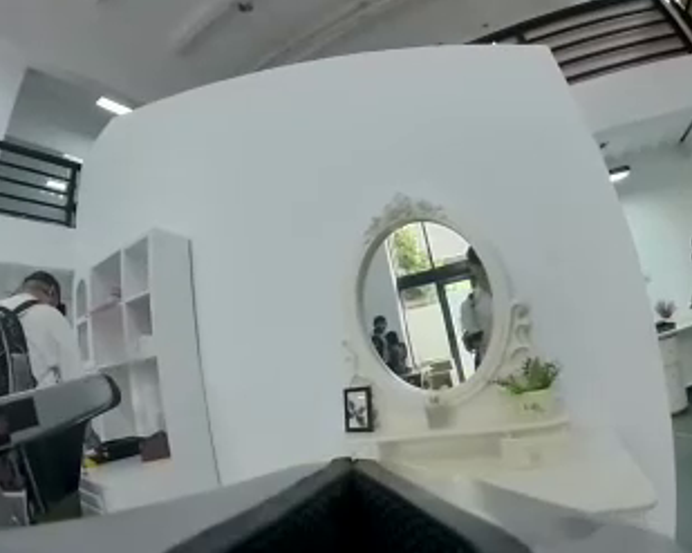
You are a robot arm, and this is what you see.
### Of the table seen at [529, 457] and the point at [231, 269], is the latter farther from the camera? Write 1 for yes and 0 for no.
1

